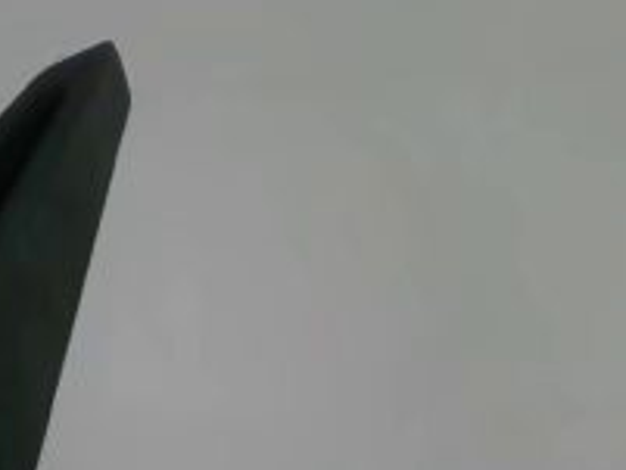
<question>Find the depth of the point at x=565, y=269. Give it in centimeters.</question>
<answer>It's roughly 27.1 centimeters from the lens.</answer>
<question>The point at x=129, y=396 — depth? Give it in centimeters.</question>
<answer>About 25.9 centimeters.</answer>
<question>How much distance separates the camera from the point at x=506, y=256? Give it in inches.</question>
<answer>Depth: 10.8 inches.</answer>
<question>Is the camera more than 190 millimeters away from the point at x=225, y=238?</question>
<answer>yep</answer>
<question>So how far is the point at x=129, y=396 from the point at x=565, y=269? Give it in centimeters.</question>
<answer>It comes to 11.7 centimeters.</answer>
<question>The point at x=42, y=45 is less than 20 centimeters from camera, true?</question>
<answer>nope</answer>
